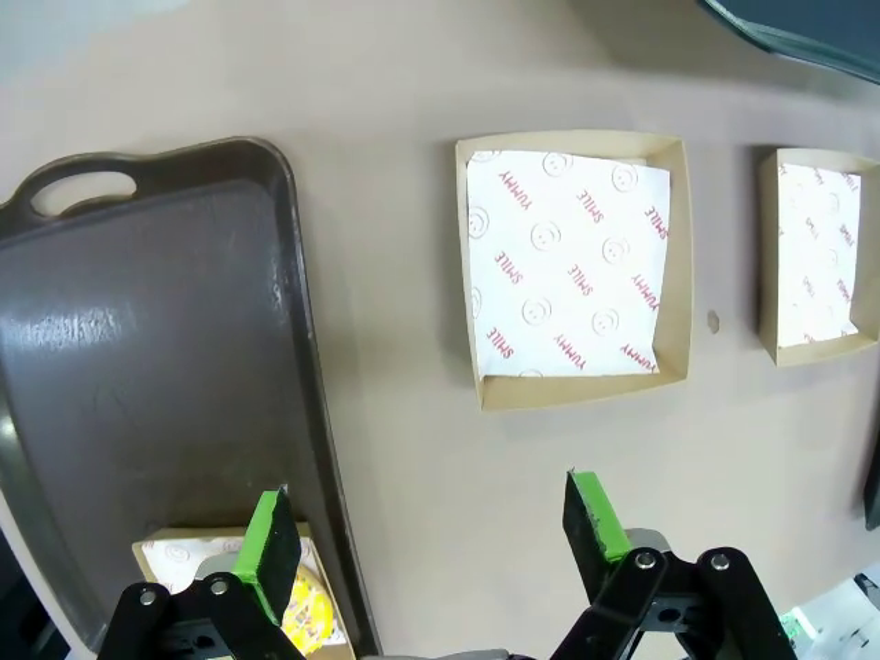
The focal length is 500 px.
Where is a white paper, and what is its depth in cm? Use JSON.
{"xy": [569, 230], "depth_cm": 28.0}
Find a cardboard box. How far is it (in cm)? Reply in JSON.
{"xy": [499, 392], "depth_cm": 28.4}
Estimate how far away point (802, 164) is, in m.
0.271
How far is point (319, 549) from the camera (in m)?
0.313
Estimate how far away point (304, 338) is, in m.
0.274
